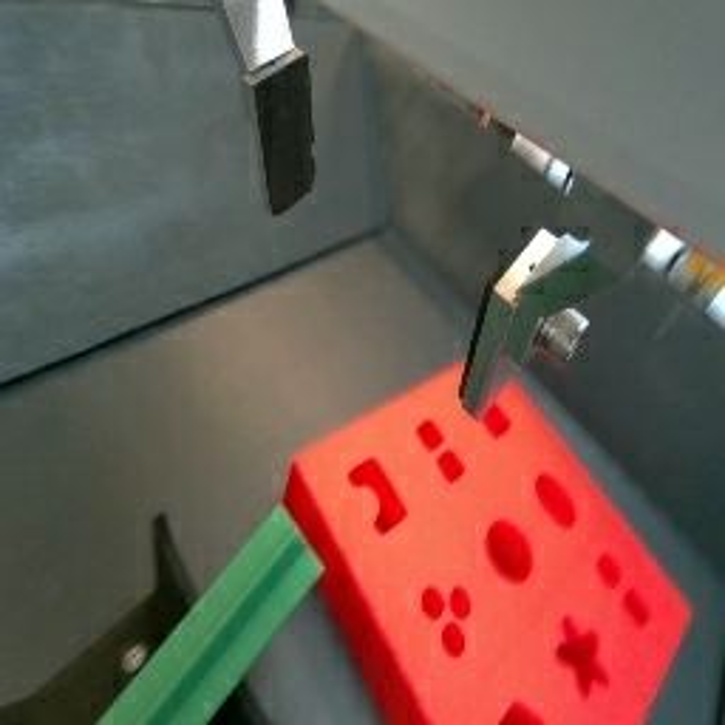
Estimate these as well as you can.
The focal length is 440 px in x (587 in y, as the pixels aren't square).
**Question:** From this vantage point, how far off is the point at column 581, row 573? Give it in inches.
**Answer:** 13.0 inches

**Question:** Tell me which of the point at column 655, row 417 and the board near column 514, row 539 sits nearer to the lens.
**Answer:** the board near column 514, row 539

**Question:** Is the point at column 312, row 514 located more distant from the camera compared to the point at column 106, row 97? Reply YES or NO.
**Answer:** NO

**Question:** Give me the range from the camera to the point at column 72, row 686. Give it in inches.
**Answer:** 9.5 inches

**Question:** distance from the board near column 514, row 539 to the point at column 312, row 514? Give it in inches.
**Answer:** 6.1 inches

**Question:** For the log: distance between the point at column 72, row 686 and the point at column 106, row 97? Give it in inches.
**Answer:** 13.2 inches

